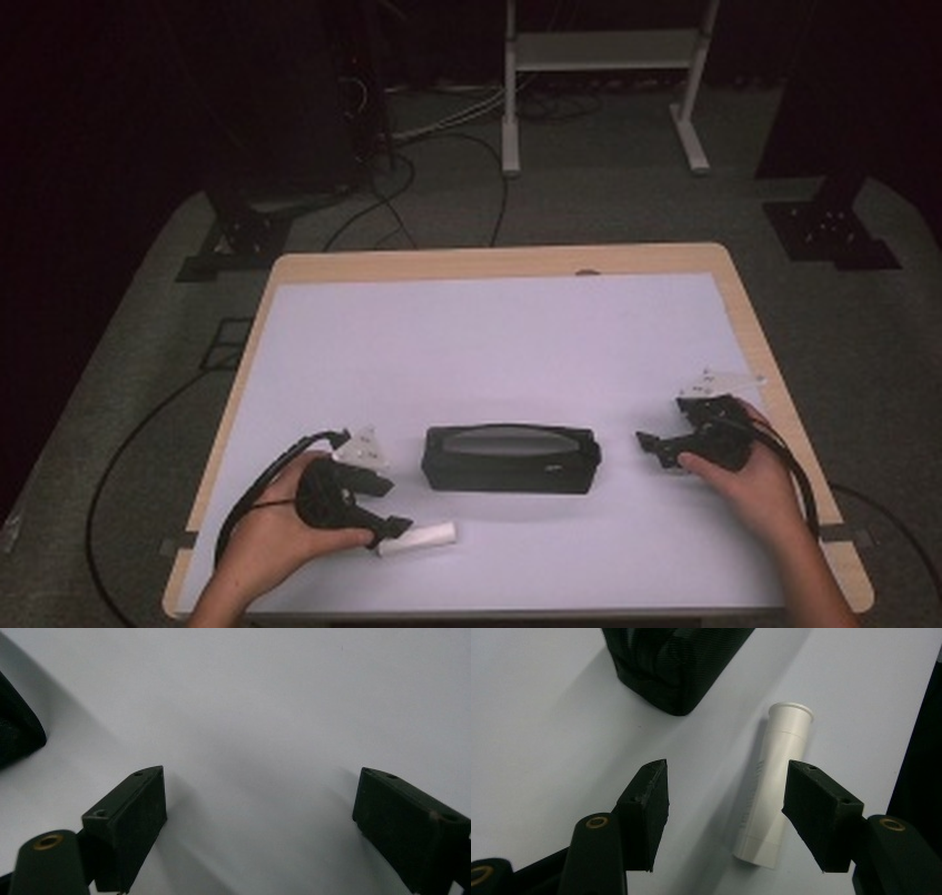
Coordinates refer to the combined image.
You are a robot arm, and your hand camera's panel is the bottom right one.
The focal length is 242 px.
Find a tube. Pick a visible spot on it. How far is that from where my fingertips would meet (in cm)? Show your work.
Where the fingertips would meet: pixel (727, 777), depth ~ 11.4 cm
Tube: pixel (773, 790), depth ~ 12.8 cm
Ahead = object depth - fingertip depth = 12.8 - 11.4 = 1.4 cm
Right of the fingertips ~ 2.6 cm
Down from the fingertips ~ 0.7 cm
Total distance = sqrt(ahead**2 + right**2 + down**2) = sqrt(1.4**2 + 2.6**2 + 0.7**2) = 3.0 cm
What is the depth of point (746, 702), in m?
0.164
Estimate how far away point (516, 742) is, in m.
0.143
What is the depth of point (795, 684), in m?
0.170
